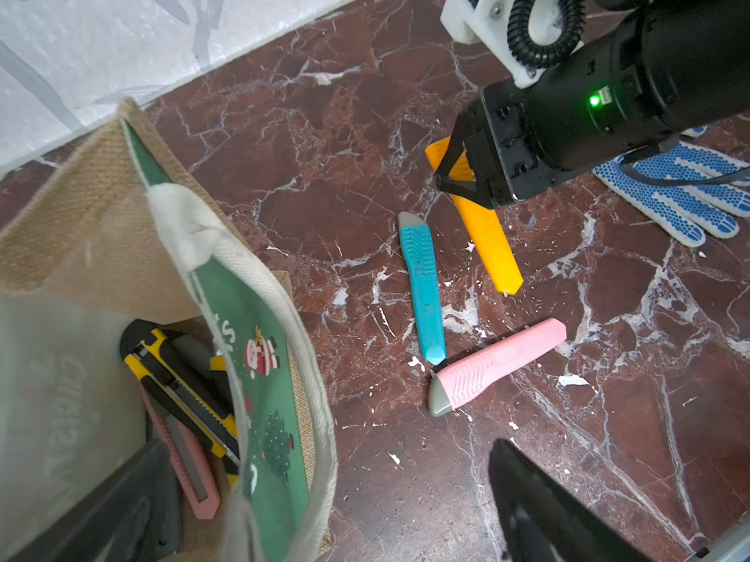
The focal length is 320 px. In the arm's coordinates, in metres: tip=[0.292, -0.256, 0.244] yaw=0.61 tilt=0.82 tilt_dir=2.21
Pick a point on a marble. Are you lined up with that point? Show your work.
Marble: pixel (301, 131)
Going straight down, the gripper lands at: (341, 418)
Gap right in the image: about -0.046 m
Gap up in the image: about 0.326 m
Image right, in the arm's axes = (cos(yaw), sin(yaw)) = (cos(0.61), sin(0.61)) = (0.820, 0.573)
Image up, in the arm's axes = (-sin(yaw), cos(yaw)) = (-0.573, 0.820)
Move = gap right * image right + gap up * image up = -0.046 * (0.820, 0.573) + 0.326 * (-0.573, 0.820) = (-0.225, 0.241) m
New position = tip + move = (0.292, -0.256) + (-0.225, 0.241) = (0.067, -0.015) m
Distance to move = sqrt((-0.225)^2 + 0.241^2) = 0.330 m
Lined up (within 0.02 m)? 0.330 >= 0.02, so no
